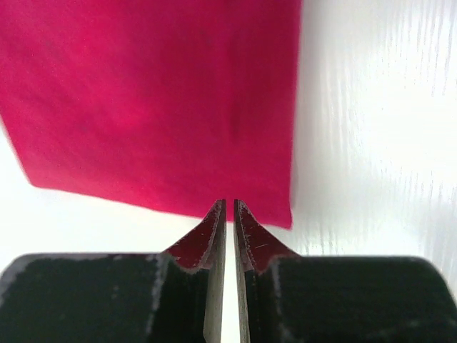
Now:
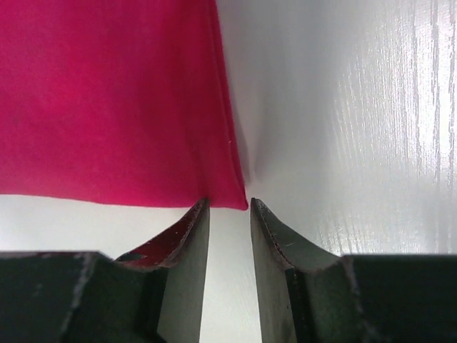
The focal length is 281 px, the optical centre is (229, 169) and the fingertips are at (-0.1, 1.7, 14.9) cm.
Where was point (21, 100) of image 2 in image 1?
[93, 113]
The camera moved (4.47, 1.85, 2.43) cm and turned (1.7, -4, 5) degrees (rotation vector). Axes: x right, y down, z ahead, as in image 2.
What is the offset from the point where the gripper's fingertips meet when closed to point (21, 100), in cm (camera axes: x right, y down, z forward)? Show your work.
Match in image 1: (93, 113)
Lens distortion: small
With the camera's turn undone = (93, 113) rotated by (-1.7, 4, -5) degrees = (113, 134)
Parallax in x = 113 - 21 = 92 px
Pixels from centre = 113 - 229 = -116 px
Depth = (focal length * move right - pixels from centre * move ahead) / parallax = (281 * 4.47 - (-116) * 2.43) / 92 = (1256.07 - (-281.88)) / 92 = 1537.95 / 92 = 16.7 cm
Right of the camera = (x - centre x) * depth / focal length = (21 - 229) * 16.7 / 281 = -12.4 cm
Down from the camera = (y - centre y) * depth / focal length = (100 - 169) * 16.7 / 281 = -4.1 cm
Offset = (right, down, depth) - fingertips = (-12.4, -4.1, 16.7) - (-0.1, 1.7, 14.9) = (-12.3, -5.8, 1.8) cm
Would closing now pinch that exact spot? no
